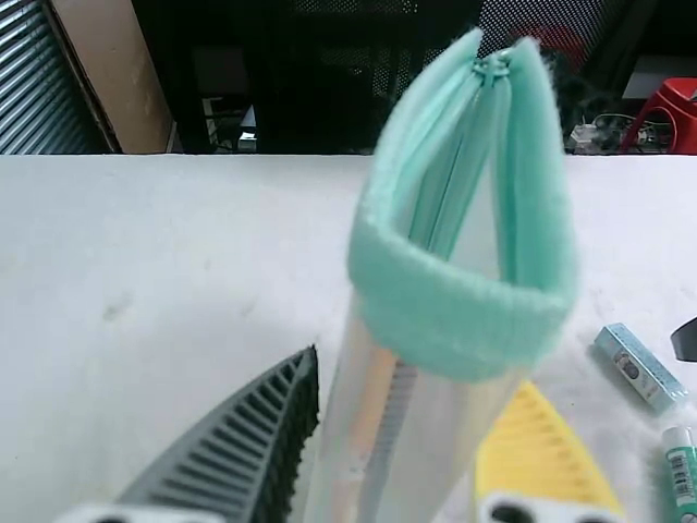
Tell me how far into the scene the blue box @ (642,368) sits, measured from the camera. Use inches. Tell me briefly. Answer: The blue box @ (642,368) lies at roughly 11.5 in from the camera.
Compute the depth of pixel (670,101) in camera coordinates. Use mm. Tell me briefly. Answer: From the viewpoint of this photo, pixel (670,101) is 687 mm away.
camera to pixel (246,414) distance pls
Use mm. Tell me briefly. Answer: The depth of pixel (246,414) is 101 mm.
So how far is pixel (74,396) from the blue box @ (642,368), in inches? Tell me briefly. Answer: Between pixel (74,396) and the blue box @ (642,368), the distance is 13.0 in.
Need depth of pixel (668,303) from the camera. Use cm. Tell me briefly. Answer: The estimated depth of pixel (668,303) from the camera is 35.5 cm.
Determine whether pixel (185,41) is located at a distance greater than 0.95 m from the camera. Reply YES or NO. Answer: YES
